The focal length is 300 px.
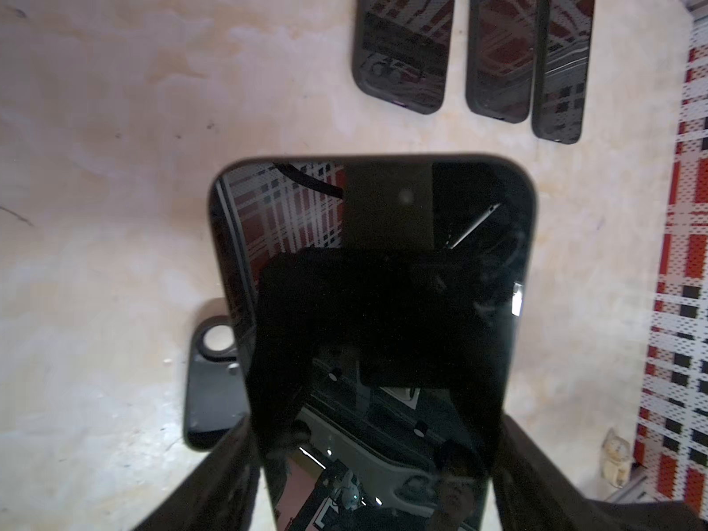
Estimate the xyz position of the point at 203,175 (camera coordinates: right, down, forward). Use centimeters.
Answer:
(-8.2, -4.6, 17.0)

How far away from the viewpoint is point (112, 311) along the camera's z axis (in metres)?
0.16

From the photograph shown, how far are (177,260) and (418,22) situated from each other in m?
0.21

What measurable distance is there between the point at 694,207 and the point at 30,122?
2.500ft

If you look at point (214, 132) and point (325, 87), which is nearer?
point (214, 132)

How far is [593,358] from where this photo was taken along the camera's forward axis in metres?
0.38

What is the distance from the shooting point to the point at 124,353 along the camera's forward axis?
165 millimetres

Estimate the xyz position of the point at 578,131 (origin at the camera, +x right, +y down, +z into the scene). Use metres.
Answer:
(0.237, -0.132, 0.296)

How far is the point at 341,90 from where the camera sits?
196mm

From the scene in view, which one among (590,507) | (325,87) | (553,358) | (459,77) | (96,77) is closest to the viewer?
(590,507)

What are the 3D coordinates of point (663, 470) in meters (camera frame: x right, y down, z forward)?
(0.543, 0.335, 0.483)

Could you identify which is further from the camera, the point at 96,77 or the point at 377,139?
the point at 377,139

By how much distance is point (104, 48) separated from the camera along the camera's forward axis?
148 mm

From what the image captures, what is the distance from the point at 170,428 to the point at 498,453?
0.586 feet

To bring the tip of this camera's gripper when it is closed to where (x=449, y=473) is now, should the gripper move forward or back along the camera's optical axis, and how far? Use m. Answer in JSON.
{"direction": "back", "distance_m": 0.026}

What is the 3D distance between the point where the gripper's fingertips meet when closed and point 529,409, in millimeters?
319

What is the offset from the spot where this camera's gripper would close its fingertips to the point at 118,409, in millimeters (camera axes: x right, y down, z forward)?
(-129, 21, 73)

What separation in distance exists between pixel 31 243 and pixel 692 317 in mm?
768

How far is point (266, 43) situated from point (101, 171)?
107 millimetres

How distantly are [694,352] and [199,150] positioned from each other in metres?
0.72

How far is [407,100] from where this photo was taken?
0.21m

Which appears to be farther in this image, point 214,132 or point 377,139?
point 377,139

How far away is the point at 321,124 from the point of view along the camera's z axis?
19.4 cm

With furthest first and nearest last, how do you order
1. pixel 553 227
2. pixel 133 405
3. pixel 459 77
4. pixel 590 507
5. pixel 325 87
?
pixel 553 227 → pixel 459 77 → pixel 325 87 → pixel 133 405 → pixel 590 507

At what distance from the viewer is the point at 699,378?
1.450 feet

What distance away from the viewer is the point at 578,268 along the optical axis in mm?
340

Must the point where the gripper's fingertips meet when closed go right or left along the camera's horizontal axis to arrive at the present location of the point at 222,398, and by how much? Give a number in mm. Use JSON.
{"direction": "left", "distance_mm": 84}
